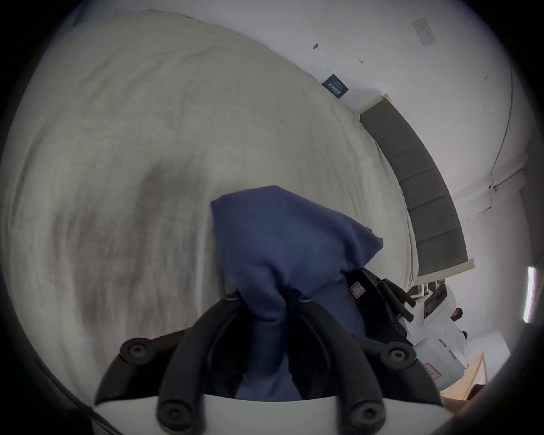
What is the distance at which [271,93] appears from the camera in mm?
243

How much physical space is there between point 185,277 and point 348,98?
1347 mm

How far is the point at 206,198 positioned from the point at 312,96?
49.2 cm

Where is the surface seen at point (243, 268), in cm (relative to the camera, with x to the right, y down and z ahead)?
(-1.8, 3.1, 9.6)

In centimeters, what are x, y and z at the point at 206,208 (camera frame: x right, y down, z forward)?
(-5.0, -0.8, 11.7)

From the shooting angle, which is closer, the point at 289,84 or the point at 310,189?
the point at 310,189

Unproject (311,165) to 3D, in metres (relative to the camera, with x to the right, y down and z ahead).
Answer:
(0.059, -0.081, 0.233)

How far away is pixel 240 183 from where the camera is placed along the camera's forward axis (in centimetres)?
14.4

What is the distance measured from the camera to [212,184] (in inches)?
4.97

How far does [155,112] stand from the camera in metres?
0.105

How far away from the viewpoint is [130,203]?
8.2 centimetres

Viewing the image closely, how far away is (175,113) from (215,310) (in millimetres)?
172

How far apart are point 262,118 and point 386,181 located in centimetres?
66.1

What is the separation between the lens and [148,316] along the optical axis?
0.068 metres

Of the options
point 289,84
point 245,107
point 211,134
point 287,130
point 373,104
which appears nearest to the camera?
point 211,134

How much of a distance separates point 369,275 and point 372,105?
1256 millimetres

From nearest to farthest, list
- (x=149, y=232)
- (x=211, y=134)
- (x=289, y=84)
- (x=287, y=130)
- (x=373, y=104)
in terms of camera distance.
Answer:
(x=149, y=232)
(x=211, y=134)
(x=287, y=130)
(x=289, y=84)
(x=373, y=104)

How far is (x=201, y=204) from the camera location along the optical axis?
0.116 metres

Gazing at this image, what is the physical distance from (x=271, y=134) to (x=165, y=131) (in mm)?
135

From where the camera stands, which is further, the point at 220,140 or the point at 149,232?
the point at 220,140

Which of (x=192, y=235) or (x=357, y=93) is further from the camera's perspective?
(x=357, y=93)

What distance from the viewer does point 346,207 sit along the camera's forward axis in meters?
0.267

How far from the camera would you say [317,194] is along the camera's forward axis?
21.8 centimetres
